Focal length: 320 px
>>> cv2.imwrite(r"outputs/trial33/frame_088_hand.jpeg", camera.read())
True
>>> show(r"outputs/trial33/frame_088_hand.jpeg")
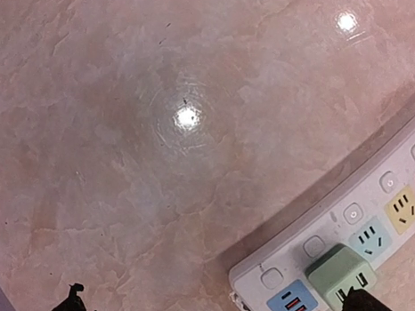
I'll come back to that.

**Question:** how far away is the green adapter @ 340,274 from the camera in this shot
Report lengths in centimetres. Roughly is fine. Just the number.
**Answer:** 19

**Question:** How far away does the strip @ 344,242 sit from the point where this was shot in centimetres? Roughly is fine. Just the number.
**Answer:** 23

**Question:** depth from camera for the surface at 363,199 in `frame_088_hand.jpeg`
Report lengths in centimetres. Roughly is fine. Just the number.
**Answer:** 23

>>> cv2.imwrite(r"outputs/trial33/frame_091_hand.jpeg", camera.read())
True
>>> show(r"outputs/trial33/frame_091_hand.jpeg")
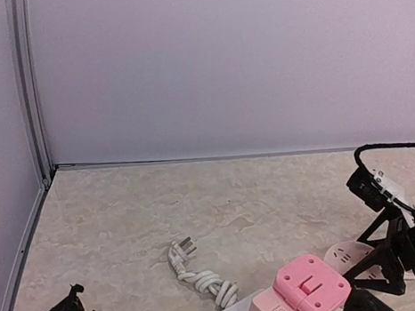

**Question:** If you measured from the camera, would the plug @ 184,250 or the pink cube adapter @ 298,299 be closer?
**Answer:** pink cube adapter

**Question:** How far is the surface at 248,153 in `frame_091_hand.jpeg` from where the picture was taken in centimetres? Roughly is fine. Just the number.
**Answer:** 69

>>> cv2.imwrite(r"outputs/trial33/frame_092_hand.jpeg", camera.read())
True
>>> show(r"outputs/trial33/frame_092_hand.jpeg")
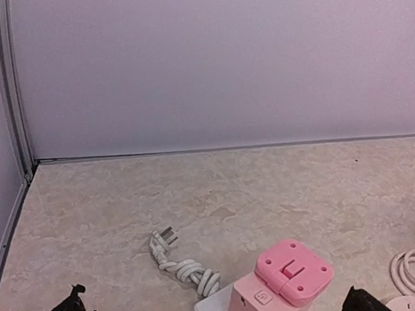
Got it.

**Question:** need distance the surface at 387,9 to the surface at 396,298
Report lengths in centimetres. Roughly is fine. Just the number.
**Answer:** 64

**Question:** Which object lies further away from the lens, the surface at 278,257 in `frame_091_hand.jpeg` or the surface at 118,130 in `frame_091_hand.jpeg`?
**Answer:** surface at 118,130 in `frame_091_hand.jpeg`

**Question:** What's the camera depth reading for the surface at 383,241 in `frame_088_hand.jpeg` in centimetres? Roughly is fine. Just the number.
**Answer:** 23

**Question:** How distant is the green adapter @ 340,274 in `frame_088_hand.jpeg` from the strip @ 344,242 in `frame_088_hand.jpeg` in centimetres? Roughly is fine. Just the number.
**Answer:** 5

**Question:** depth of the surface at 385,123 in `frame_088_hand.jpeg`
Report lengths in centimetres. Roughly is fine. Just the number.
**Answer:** 26

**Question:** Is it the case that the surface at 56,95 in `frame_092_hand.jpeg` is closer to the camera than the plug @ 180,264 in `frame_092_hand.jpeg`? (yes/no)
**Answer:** no

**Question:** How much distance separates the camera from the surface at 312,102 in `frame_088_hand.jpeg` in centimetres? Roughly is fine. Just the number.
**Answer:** 26

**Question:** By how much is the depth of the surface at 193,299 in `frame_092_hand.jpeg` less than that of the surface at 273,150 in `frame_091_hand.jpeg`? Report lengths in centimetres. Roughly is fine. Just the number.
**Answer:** 36

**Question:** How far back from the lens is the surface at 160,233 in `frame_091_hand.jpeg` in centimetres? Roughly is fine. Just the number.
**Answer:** 46

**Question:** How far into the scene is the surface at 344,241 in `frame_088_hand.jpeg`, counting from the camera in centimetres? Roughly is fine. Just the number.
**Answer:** 23

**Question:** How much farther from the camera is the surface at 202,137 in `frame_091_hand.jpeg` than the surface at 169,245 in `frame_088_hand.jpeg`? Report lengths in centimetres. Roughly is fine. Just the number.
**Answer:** 39

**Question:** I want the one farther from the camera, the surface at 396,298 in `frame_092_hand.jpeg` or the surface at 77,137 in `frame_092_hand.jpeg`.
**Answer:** surface at 77,137 in `frame_092_hand.jpeg`

